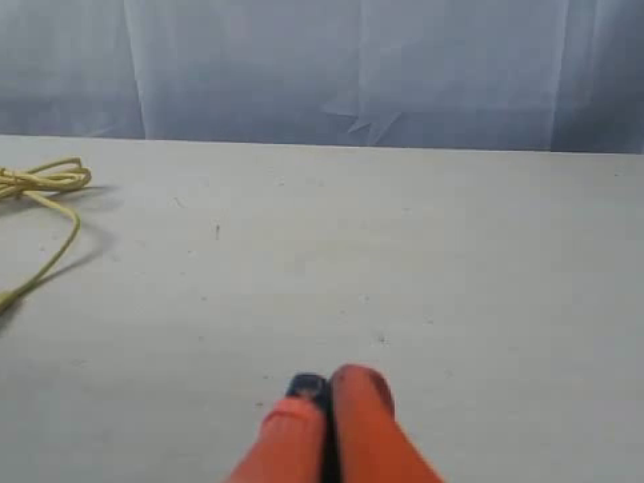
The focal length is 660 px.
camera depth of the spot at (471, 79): 0.718 m
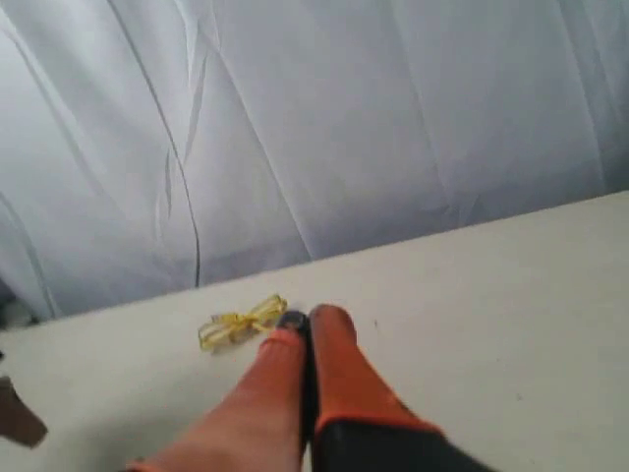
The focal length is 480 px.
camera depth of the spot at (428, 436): 0.069 m
